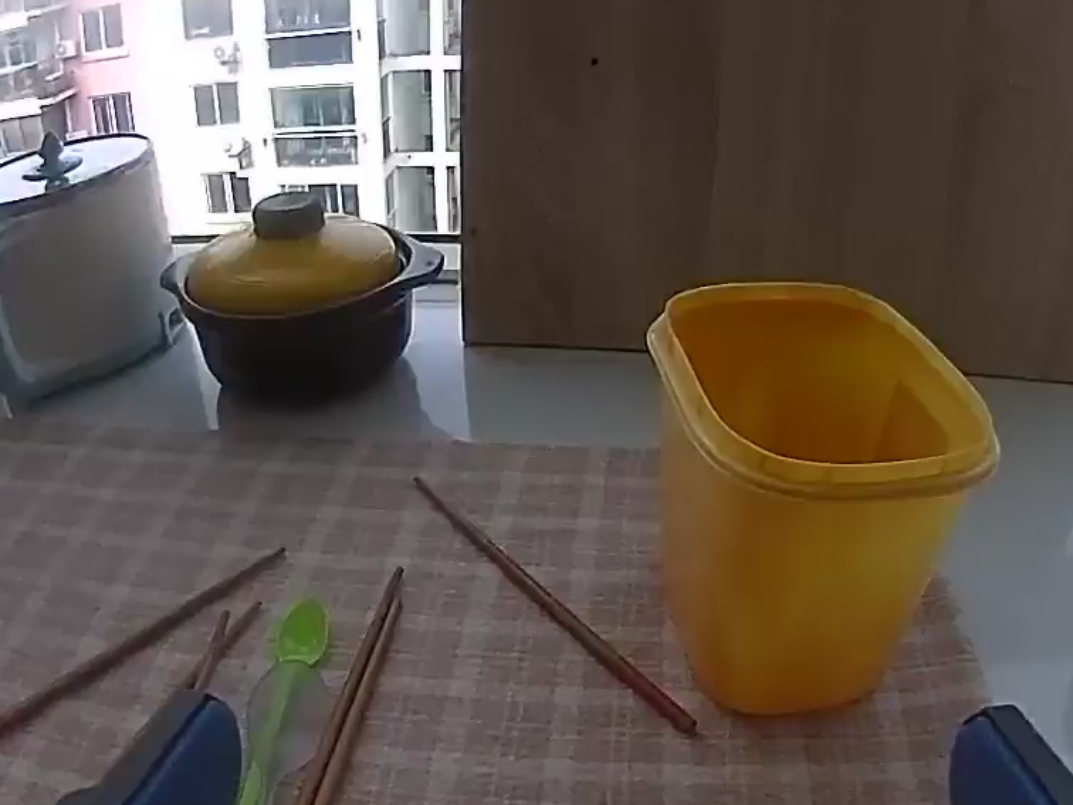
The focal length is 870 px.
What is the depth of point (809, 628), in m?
0.324
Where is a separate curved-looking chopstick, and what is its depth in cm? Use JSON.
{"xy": [655, 699], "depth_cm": 36.9}
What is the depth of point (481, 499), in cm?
48.4
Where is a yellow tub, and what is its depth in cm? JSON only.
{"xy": [821, 436], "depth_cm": 42.1}
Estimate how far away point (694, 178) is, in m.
0.572
